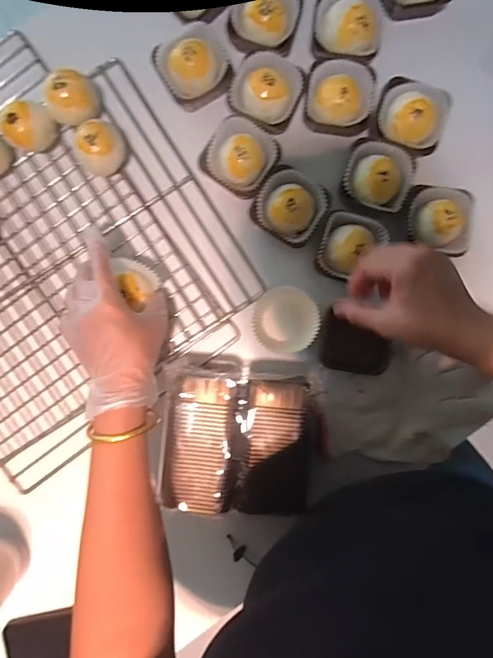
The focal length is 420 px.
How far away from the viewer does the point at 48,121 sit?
45.1 centimetres

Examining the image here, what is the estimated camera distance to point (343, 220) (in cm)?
46.3

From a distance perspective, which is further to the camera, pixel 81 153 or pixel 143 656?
pixel 81 153

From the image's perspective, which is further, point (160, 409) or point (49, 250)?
point (49, 250)

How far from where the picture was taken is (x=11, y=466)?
1.595 ft

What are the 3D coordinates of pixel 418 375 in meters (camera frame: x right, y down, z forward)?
(0.195, 0.053, 0.479)

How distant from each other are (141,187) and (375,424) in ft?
1.263

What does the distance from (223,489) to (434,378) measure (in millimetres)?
266

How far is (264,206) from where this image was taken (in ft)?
1.519

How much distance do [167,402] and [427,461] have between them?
0.304 metres

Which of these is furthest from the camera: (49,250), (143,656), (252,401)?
(49,250)

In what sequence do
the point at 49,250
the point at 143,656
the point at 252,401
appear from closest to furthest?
the point at 143,656, the point at 252,401, the point at 49,250

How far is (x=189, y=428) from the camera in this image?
418 mm

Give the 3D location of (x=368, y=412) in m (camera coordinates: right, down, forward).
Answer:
(0.142, 0.096, 0.489)

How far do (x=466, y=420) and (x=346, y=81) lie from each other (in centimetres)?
40.2

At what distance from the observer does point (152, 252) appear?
0.484m

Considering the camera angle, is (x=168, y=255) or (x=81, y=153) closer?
(x=81, y=153)

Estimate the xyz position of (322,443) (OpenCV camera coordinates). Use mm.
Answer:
(83, 126, 463)

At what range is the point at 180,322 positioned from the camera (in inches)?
19.52

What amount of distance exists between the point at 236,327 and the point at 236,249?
0.299ft

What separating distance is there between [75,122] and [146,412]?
0.316 meters

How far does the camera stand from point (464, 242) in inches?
18.05

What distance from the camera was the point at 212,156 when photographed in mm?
456
